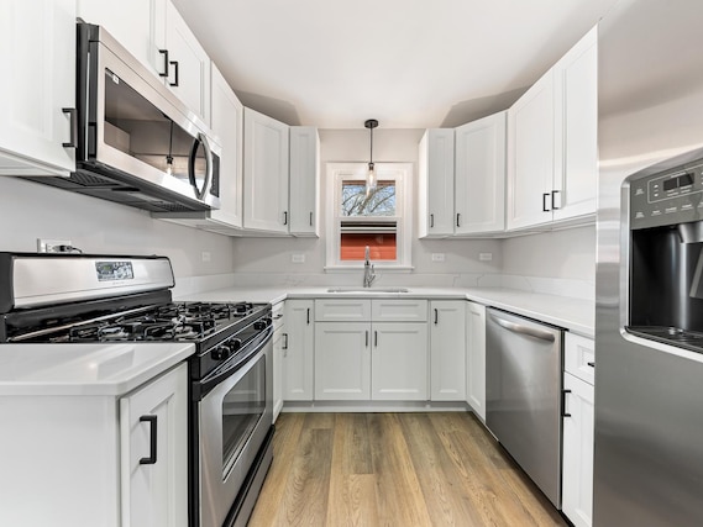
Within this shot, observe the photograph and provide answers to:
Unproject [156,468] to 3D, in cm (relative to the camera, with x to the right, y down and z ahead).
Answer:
(-49, 52, 90)

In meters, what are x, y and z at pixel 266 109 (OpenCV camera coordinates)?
(-0.71, -1.29, 2.99)

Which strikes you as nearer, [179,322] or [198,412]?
[198,412]

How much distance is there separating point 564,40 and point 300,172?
1.94m

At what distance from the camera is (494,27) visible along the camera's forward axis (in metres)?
1.95

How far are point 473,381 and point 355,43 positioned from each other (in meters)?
2.34

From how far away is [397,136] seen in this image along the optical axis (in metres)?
3.38

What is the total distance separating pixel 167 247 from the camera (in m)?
2.18

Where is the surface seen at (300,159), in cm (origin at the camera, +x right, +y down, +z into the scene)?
(-42, -85, 294)

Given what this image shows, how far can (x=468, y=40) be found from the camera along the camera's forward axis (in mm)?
2048

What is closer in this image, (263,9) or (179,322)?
(179,322)

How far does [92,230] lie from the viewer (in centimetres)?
155

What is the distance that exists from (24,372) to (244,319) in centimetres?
79

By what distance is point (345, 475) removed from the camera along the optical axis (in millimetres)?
1918

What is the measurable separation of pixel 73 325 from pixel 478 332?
2.24 metres

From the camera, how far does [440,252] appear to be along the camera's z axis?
3.38m

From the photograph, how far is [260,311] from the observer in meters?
1.79

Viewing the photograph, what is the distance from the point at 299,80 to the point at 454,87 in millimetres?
1104

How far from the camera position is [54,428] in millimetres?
741

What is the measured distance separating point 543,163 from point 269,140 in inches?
76.5

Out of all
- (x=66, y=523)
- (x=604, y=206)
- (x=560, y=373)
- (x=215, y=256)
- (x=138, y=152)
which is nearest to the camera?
(x=66, y=523)

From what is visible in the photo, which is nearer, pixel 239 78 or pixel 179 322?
pixel 179 322

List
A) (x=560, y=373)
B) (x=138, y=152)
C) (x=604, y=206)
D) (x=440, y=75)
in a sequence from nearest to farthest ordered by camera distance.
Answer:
1. (x=604, y=206)
2. (x=138, y=152)
3. (x=560, y=373)
4. (x=440, y=75)
